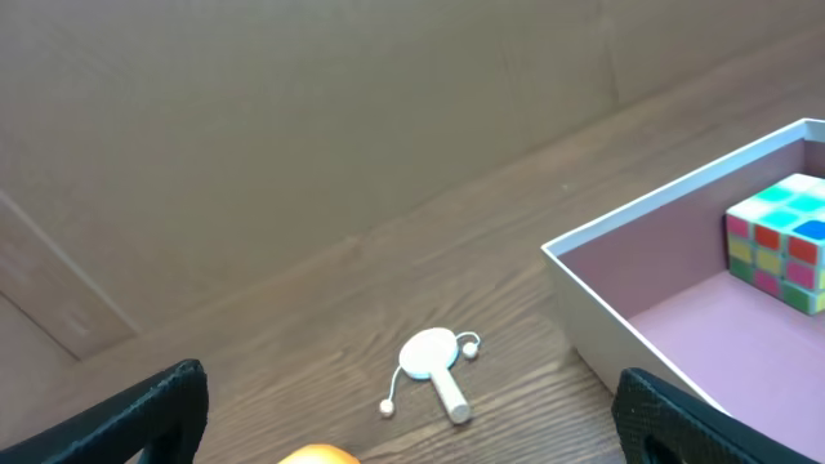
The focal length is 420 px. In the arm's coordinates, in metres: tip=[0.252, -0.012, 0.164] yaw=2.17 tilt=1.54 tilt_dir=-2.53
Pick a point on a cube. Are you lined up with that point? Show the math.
Cube: pixel (775, 223)
Spot straight below the gripper: below the image
Error right in the image ≈ 0.187 m
Error up in the image ≈ 0.153 m
Image right, in the arm's axes = (cos(yaw), sin(yaw)) = (cos(2.17), sin(2.17)) = (-0.564, 0.826)
Image up, in the arm's axes = (-sin(yaw), cos(yaw)) = (-0.826, -0.564)
Move = error right · image right + error up · image up = 0.187 · (-0.564, 0.826) + 0.153 · (-0.826, -0.564) = (-0.232, 0.068) m
New position = tip + move = (0.252, -0.012) + (-0.232, 0.068) = (0.020, 0.056) m
Distance to move = √((-0.232)² + 0.068²) = 0.242 m
Lined up (within 0.02 m)? 0.242 ≥ 0.02, so no
